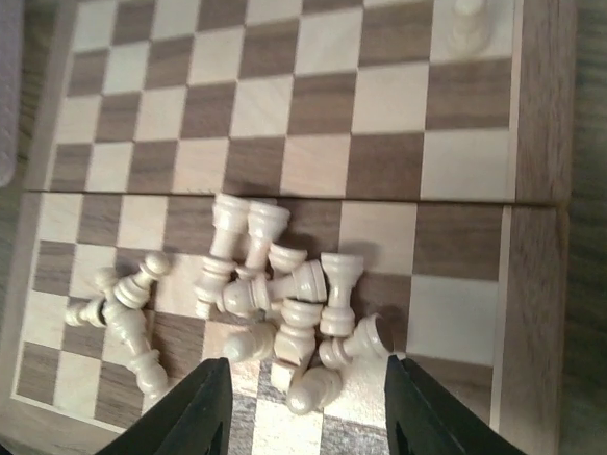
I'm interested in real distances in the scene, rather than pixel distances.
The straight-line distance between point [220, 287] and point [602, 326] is 15.3 centimeters.
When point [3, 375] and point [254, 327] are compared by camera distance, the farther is point [3, 375].
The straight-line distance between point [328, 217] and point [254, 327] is 5.6 centimeters.
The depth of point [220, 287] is 17.5 centimeters.
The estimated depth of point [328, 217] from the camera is 17.4 centimeters.
